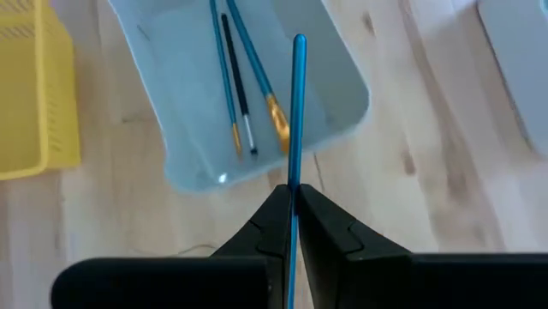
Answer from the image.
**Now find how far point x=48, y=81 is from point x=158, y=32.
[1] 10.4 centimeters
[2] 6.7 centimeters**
[1]

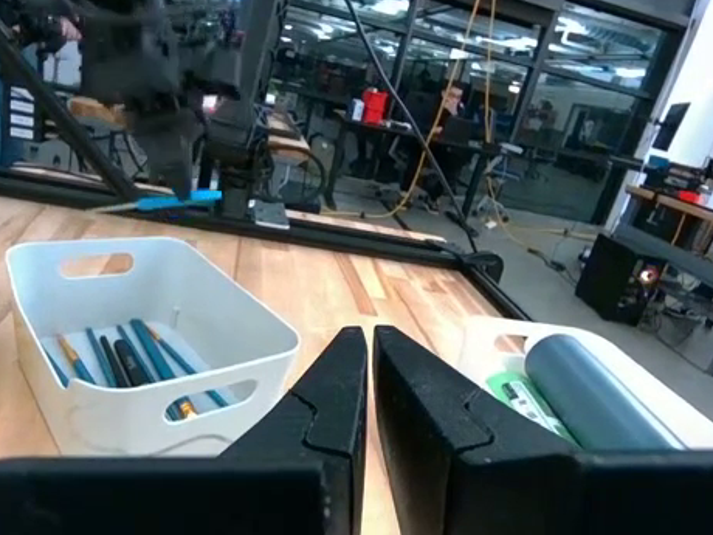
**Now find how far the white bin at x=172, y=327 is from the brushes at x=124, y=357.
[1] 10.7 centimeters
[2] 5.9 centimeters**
[2]

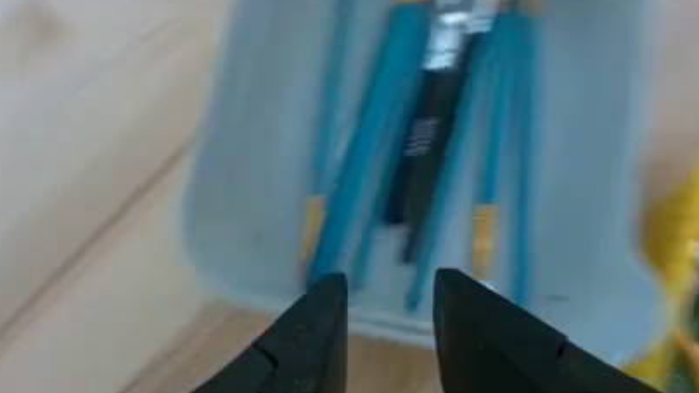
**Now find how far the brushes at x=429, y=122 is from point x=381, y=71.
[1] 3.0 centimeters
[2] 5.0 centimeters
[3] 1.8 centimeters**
[1]

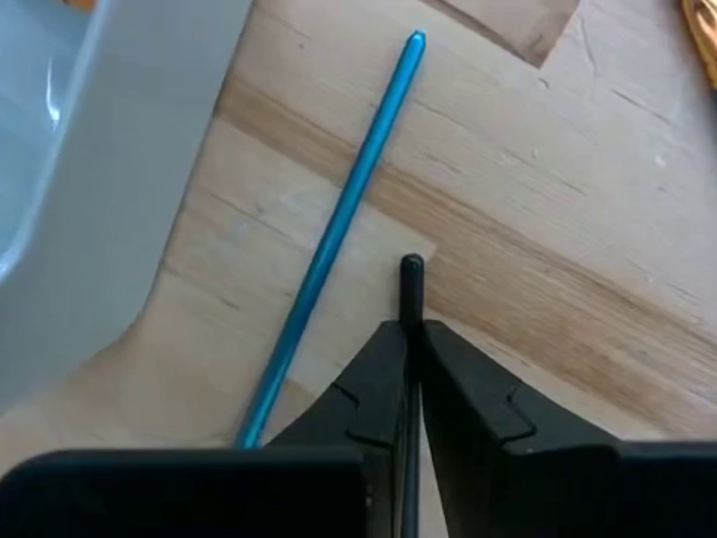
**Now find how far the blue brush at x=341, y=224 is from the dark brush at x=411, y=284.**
2.0 centimeters.

